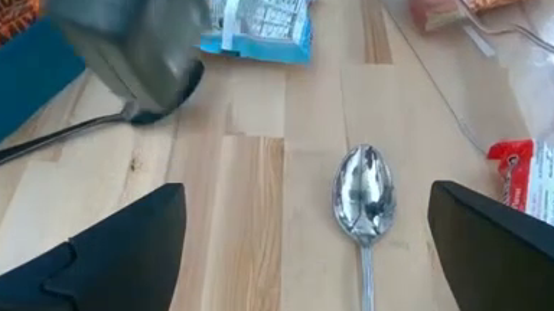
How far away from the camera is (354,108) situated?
35.3 cm

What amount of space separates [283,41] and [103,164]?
0.160m

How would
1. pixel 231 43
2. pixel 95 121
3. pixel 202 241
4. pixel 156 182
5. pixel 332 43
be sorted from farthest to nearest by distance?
1. pixel 332 43
2. pixel 231 43
3. pixel 95 121
4. pixel 156 182
5. pixel 202 241

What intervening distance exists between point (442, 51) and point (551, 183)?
0.163 meters

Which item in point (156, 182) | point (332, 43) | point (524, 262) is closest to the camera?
point (524, 262)

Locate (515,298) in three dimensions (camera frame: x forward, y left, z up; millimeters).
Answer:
(78, -39, -23)

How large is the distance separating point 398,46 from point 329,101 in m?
0.091

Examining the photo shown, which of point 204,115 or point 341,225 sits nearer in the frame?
point 341,225

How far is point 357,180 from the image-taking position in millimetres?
288

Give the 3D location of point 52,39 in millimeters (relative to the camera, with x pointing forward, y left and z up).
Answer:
(325, 160, 83)

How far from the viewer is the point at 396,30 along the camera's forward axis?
40.8 centimetres

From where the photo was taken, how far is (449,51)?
39.2cm

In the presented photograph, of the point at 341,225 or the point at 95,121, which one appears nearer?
the point at 341,225

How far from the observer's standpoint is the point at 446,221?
0.330 feet

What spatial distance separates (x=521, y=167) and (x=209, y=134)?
0.204 metres

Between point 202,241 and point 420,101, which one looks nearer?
point 202,241

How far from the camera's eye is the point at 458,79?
37.2cm

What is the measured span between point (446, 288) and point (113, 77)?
214 mm

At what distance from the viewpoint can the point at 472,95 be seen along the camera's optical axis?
0.361m

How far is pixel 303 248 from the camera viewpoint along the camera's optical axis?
285 millimetres

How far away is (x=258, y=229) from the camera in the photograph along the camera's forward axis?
0.958 ft

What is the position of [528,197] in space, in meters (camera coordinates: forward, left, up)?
(0.264, -0.141, -0.023)

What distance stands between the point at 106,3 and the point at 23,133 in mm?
238
